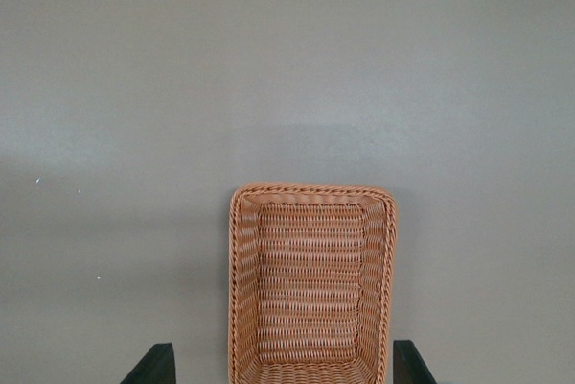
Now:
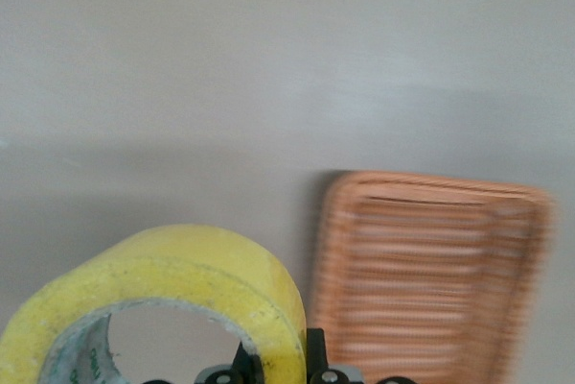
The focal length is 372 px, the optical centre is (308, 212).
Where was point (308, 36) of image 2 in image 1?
[220, 102]
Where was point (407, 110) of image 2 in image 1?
[293, 142]
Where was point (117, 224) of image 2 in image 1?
[111, 228]
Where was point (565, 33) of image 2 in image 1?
[403, 79]
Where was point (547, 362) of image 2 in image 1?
[444, 333]
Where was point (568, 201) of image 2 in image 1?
[434, 198]
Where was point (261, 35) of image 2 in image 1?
[191, 105]
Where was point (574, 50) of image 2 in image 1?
[412, 90]
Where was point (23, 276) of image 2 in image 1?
[57, 263]
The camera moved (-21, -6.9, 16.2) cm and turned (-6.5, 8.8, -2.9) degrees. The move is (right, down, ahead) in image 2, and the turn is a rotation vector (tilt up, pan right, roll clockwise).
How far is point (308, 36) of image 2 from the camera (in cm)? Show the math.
In image 1: (220, 102)
Lens distortion: small
Without the rotation = (220, 102) rotated by (6.5, -8.8, 2.9) degrees = (159, 41)
Shift in x = 159 - 308 = -149 px
Pixels from centre = 159 - 308 = -149 px
Depth = (focal length * move right - pixels from centre * move ahead) / shift = (372 * (-21) - (-149) * 16.2) / (-149) = (-7812 - (-2413.8)) / (-149) = -5398.2 / (-149) = 36.2 cm
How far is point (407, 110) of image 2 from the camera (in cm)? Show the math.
In image 1: (293, 142)
Lens distortion: small
Without the rotation = (293, 142) rotated by (6.5, -8.8, 2.9) degrees = (239, 93)
Shift in x = 239 - 407 = -168 px
Pixels from centre = 239 - 308 = -69 px
Depth = (focal length * move right - pixels from centre * move ahead) / shift = (372 * (-21) - (-69) * 16.2) / (-168) = (-7812 - (-1117.8)) / (-168) = -6694.2 / (-168) = 39.8 cm
